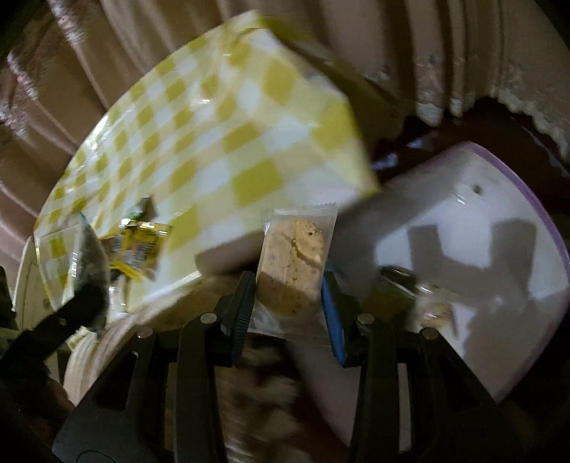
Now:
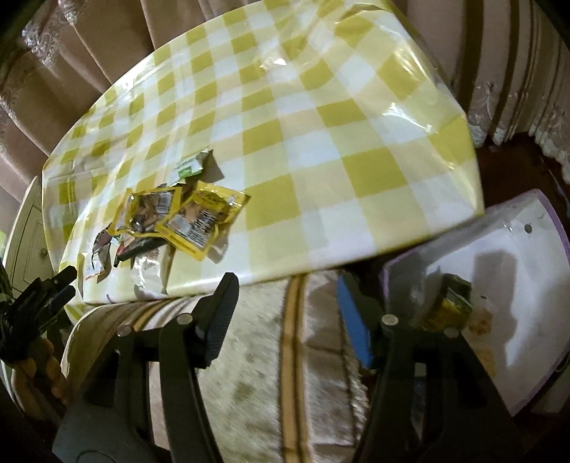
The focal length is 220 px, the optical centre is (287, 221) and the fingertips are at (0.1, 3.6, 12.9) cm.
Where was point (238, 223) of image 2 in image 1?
[165, 249]
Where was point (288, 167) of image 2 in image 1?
[196, 197]
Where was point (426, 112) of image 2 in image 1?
[307, 110]
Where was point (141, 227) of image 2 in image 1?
[103, 263]
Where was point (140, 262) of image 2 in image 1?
[110, 291]
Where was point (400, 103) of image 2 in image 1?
[284, 110]
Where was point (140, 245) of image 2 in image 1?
[106, 277]
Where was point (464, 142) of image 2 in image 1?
[344, 125]
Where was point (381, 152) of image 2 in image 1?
[264, 163]
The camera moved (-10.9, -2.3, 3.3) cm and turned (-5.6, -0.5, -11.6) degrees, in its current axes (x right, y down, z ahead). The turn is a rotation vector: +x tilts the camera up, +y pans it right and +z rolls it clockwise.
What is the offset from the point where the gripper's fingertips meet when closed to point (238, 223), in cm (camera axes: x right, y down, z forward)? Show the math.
In image 1: (165, 249)
Lens distortion: too large to triangulate
Depth: about 22.3 cm
Right of the camera = (x - centre x) * depth / focal length = (238 - 287) * 22.3 / 220 = -5.0 cm
Down from the camera = (y - centre y) * depth / focal length = (223 - 221) * 22.3 / 220 = 0.2 cm
From the fingertips = (right, down, depth) - fingertips = (-5.0, 0.2, 22.3) - (0.1, 3.6, 12.9) = (-5.1, -3.4, 9.4) cm
Between the fingers? no
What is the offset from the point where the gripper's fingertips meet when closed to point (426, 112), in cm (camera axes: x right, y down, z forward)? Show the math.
In image 1: (307, 110)
Lens distortion: too large to triangulate
Depth: about 19.7 cm
Right of the camera: about 16.3 cm
Down from the camera: about -12.8 cm
From the fingertips = (right, down, depth) - fingertips = (16.3, -12.8, 19.7) - (0.1, 3.6, 12.9) = (16.2, -16.4, 6.8) cm
Between the fingers? no
